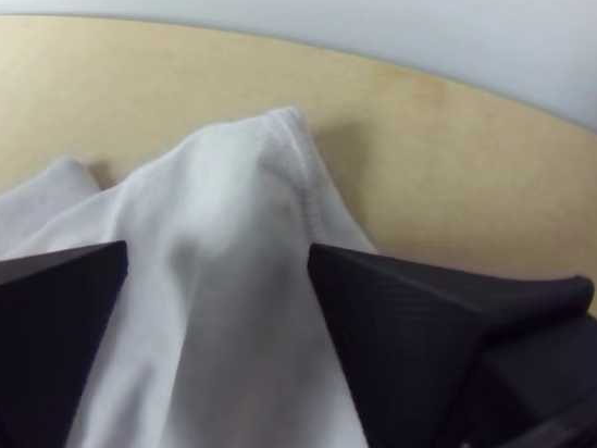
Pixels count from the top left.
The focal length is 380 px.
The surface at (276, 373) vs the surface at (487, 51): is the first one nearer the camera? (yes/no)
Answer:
Yes.
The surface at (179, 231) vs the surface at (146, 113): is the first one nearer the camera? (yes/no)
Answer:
Yes.
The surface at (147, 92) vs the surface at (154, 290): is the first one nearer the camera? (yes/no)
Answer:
No.
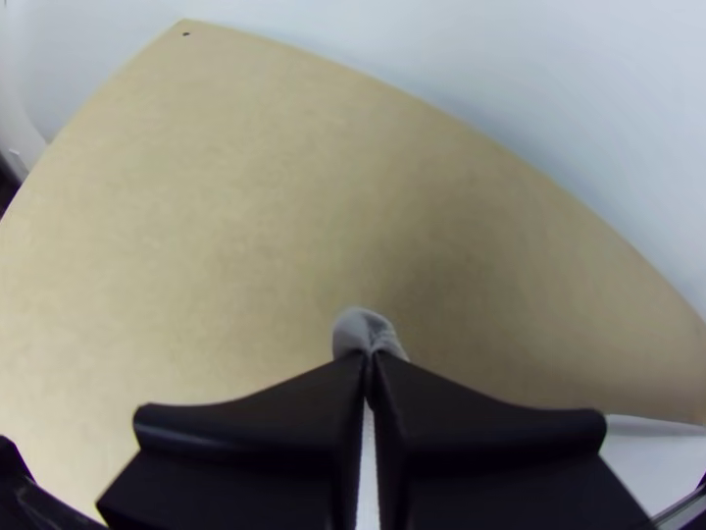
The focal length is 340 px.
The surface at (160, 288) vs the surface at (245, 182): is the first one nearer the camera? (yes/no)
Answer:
Yes.
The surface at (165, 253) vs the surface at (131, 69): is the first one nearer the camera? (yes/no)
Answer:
Yes.
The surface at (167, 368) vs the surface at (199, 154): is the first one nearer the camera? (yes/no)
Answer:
Yes.
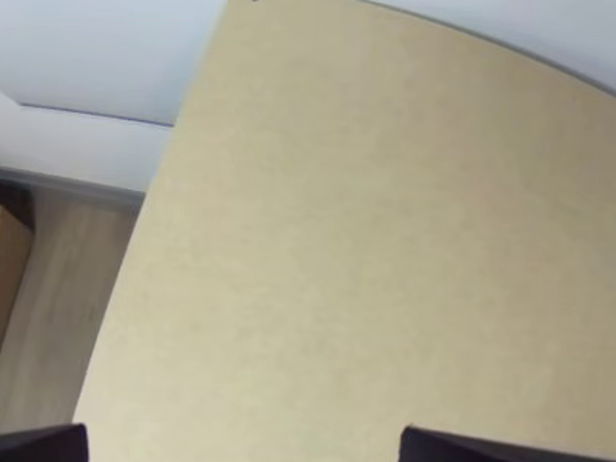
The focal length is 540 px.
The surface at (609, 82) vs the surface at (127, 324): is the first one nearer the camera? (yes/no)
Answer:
No.
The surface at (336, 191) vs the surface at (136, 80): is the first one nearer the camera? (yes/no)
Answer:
Yes.
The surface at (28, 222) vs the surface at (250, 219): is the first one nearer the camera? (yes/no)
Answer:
No.
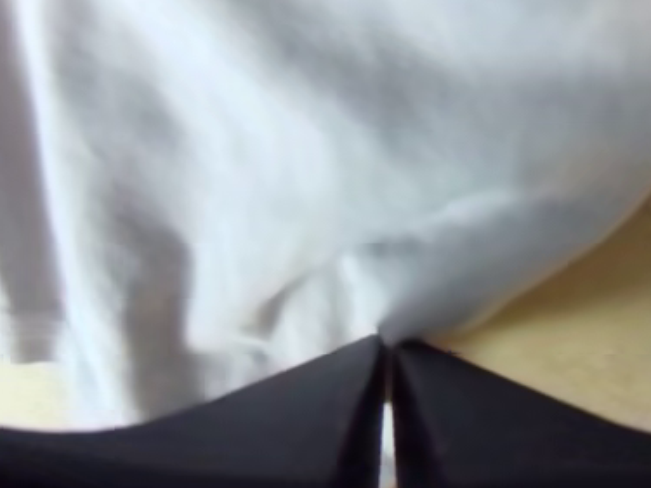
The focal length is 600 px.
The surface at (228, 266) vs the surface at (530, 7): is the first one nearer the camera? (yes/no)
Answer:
No.
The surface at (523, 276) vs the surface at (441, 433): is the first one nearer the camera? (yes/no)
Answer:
No.
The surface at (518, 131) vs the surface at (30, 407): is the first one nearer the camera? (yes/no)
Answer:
Yes.
